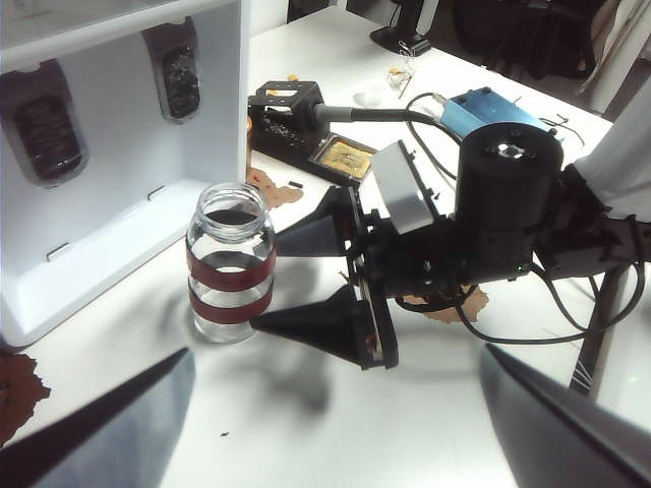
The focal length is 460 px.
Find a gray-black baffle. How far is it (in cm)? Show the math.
Position in the image: (181, 83)
Edges: (154, 77), (196, 66)
Apparent size = √((196 - 154)² + (77 - 66)²) = 43 px
Actual size ≈ 3.3 cm
Distance = focal length × actual size / apparent size = 460 × 3.3 / 43 = 35.3 cm
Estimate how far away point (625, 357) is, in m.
0.439
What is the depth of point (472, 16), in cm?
203.5
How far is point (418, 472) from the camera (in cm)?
33.4
